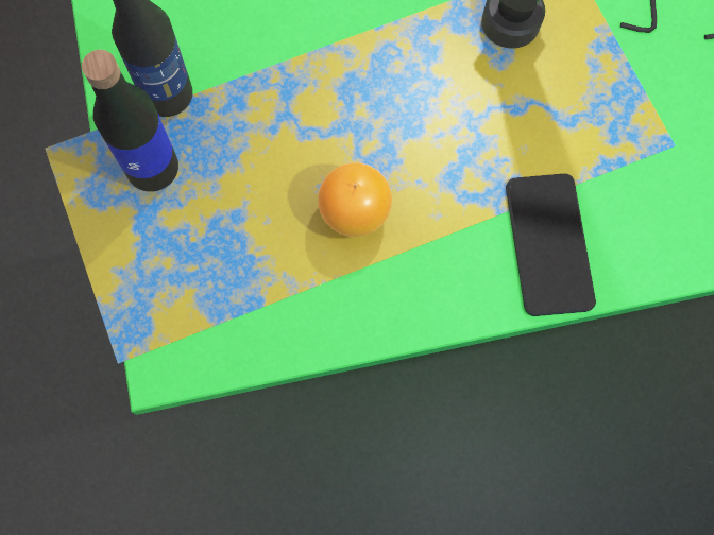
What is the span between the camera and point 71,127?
1.762 m

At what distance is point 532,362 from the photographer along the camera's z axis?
1648mm

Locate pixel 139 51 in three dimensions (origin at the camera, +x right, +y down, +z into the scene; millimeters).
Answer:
(-215, -214, 877)

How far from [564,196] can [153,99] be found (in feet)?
1.519

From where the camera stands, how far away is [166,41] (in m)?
0.886

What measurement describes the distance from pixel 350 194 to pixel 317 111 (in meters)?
0.151

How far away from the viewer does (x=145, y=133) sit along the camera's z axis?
86.2 cm

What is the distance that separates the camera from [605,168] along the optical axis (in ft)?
3.300

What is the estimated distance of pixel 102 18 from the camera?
104.9 centimetres

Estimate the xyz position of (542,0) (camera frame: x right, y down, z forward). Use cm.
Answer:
(21.1, -30.5, 102.7)

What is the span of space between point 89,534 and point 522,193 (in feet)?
3.338

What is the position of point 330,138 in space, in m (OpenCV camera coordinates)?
(-0.029, -0.146, 1.010)

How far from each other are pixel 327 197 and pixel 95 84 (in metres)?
0.263

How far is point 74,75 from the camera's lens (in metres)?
1.794

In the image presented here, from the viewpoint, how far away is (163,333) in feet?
3.097

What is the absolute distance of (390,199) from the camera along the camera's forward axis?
3.083 feet

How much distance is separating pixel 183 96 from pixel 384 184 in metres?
0.253

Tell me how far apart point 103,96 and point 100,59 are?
36 millimetres
